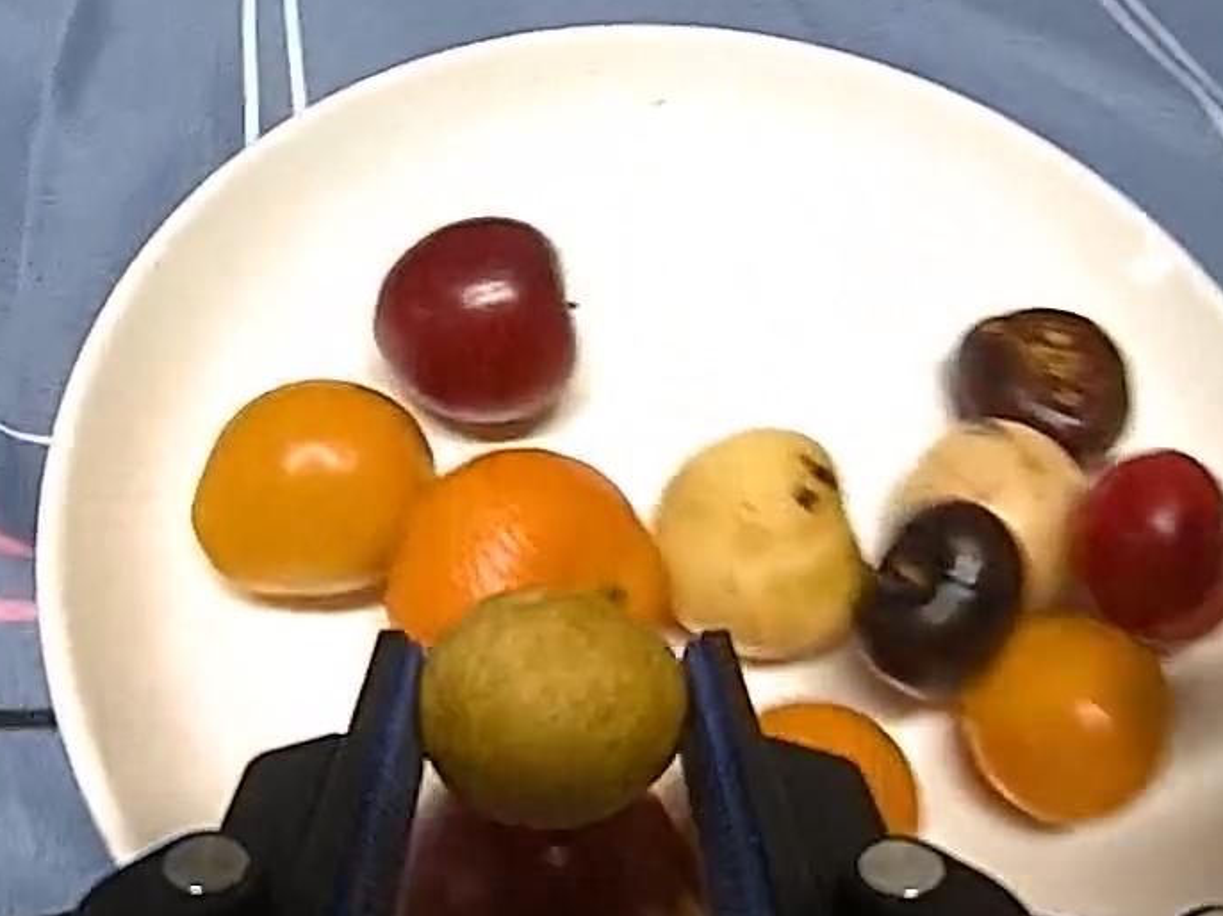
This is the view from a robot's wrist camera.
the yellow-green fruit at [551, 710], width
Around 27 mm across.
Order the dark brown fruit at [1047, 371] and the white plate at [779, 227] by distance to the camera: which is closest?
The dark brown fruit is closer to the camera.
